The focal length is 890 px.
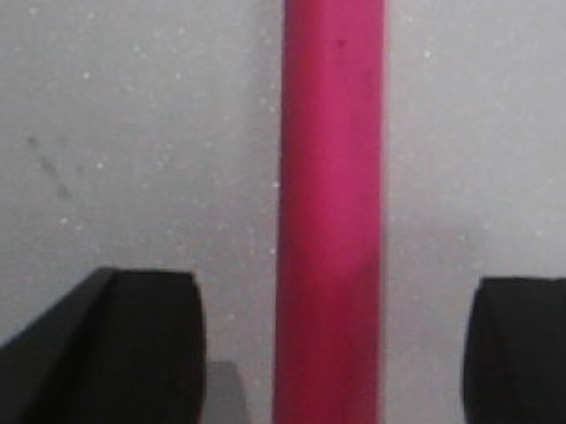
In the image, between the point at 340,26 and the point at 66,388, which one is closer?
the point at 66,388

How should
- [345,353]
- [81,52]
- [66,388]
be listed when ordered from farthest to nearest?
1. [81,52]
2. [345,353]
3. [66,388]

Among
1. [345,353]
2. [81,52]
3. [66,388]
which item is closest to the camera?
[66,388]

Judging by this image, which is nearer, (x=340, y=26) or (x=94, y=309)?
(x=94, y=309)

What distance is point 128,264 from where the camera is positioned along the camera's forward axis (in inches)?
5.71

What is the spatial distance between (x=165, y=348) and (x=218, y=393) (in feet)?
0.143

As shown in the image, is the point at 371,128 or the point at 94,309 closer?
the point at 94,309

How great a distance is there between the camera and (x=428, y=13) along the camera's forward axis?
0.141m

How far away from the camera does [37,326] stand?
3.91 inches

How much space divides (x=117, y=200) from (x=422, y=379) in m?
0.056

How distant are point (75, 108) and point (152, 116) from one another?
13 mm

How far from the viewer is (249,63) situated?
14.4 centimetres

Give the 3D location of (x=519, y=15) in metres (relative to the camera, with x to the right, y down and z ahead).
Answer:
(0.038, -0.031, 0.139)

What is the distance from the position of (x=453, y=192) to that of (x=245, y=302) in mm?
37

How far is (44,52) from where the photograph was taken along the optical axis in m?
0.148

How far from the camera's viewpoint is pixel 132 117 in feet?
0.479

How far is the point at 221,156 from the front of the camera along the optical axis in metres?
0.144

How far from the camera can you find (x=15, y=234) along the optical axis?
14.8 centimetres

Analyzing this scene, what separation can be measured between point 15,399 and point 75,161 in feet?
0.222

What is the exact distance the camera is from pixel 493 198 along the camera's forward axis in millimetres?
138

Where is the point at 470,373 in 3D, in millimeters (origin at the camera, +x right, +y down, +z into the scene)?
(25, 21, 119)

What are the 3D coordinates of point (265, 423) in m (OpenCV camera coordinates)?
(-0.003, 0.032, 0.142)
